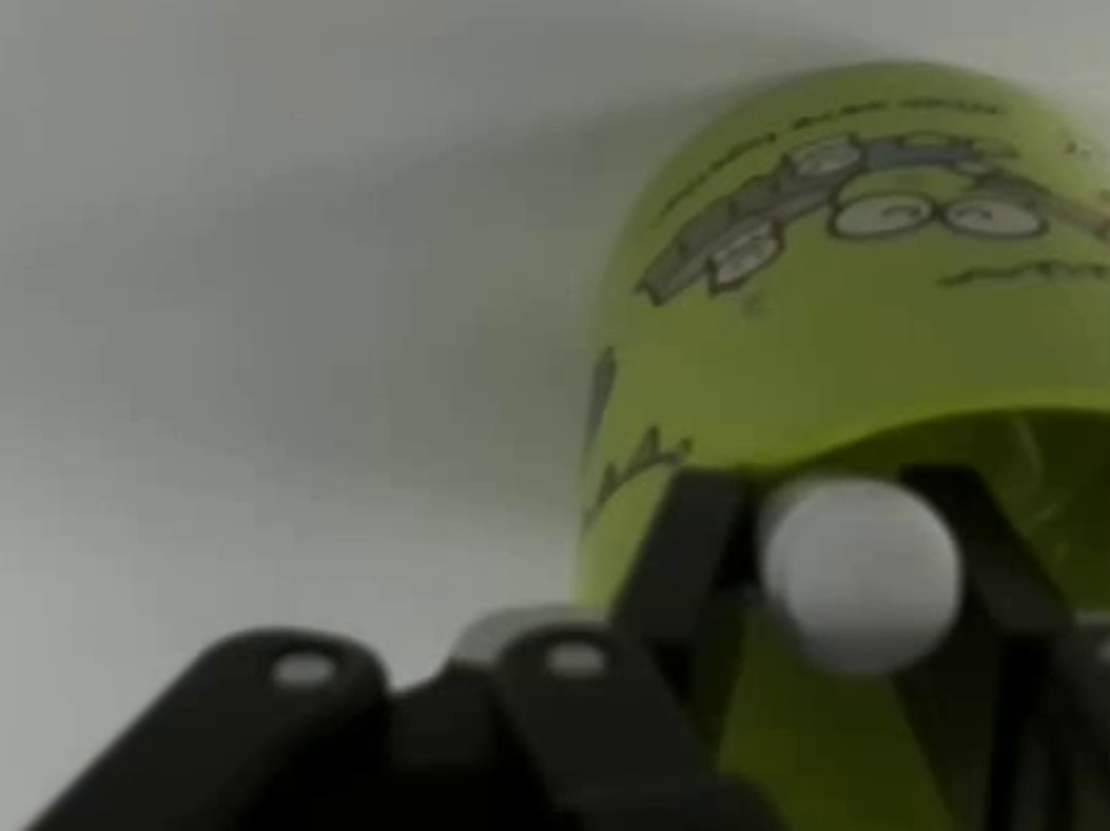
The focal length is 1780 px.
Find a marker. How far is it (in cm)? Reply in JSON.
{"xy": [864, 575], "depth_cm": 14.5}
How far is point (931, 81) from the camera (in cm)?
23.2
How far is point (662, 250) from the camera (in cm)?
22.0
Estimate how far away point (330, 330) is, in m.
0.266
